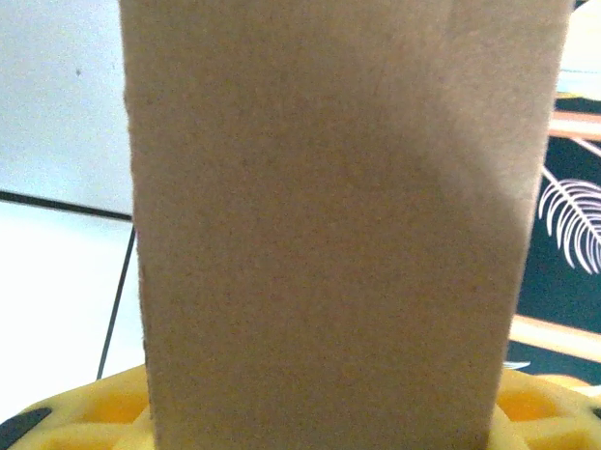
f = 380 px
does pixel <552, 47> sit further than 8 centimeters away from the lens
No
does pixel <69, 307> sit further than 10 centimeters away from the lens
Yes
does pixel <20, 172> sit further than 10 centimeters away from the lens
Yes
